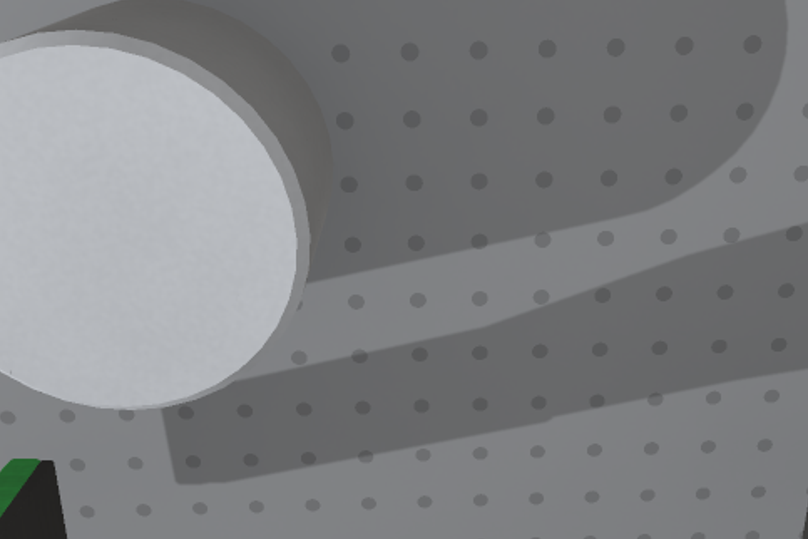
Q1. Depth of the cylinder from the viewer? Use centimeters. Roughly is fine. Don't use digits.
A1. Eight centimetres.

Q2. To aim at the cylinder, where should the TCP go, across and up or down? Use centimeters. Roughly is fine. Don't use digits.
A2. Left: three centimetres; up: five centimetres.

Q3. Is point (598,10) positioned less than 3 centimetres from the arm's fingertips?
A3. No.

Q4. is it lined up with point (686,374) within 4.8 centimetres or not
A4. Yes.

